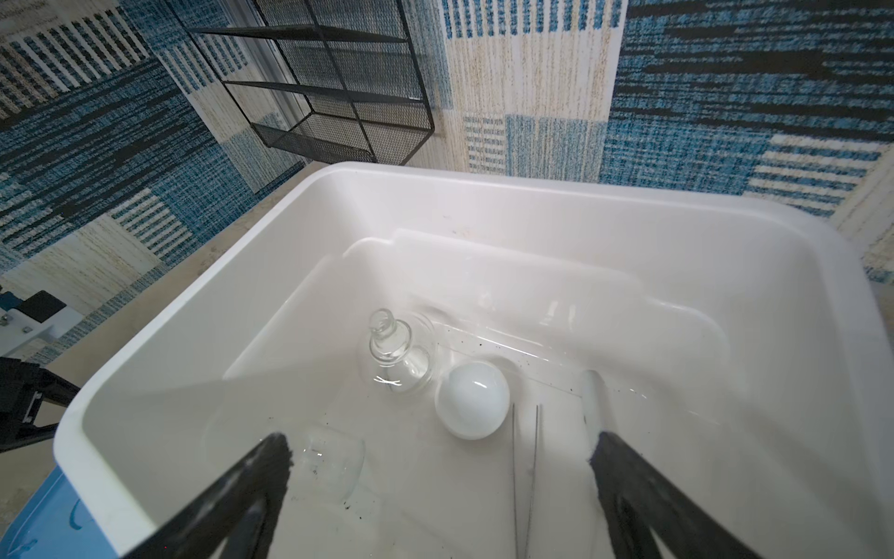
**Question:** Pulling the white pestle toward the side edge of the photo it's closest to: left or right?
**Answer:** right

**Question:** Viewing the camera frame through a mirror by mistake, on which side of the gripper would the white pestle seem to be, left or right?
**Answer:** left

